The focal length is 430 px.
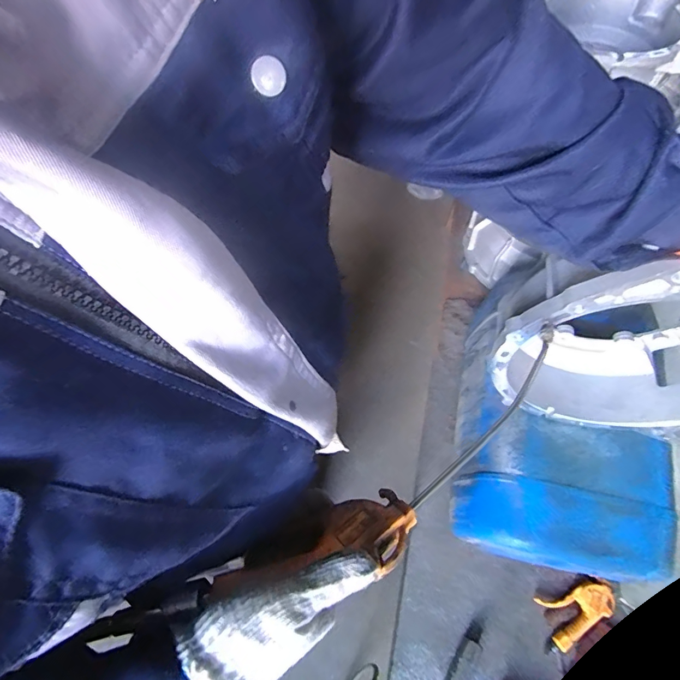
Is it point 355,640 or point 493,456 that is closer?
point 493,456

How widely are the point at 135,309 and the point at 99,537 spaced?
88 millimetres

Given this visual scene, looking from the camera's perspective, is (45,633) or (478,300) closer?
(45,633)

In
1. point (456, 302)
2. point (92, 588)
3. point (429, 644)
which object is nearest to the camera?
point (92, 588)

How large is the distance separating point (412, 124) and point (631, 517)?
60.7 cm

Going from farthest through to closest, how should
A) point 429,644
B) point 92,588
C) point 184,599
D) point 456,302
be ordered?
point 456,302, point 429,644, point 184,599, point 92,588

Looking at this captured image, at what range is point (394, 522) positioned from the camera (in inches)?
11.27

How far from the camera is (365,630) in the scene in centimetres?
108.2

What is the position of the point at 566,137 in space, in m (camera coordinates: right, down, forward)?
(0.144, -0.129, 0.271)

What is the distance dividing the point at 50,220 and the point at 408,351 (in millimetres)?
1335

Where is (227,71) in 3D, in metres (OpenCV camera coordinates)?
(-0.042, -0.101, 0.161)

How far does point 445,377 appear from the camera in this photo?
2.980 ft

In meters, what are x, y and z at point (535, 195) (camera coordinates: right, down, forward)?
(0.144, -0.107, 0.316)

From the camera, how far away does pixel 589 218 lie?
1.071 feet

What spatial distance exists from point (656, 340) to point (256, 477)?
630mm

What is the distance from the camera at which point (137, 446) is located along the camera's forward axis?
161 millimetres

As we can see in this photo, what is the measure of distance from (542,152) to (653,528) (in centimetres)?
56.9

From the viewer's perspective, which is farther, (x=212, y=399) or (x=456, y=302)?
(x=456, y=302)

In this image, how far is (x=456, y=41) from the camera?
8.84 inches

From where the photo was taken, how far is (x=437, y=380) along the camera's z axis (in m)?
0.918

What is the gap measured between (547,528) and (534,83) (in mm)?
538

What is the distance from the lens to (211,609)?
9.62 inches

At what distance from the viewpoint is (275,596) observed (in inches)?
9.55
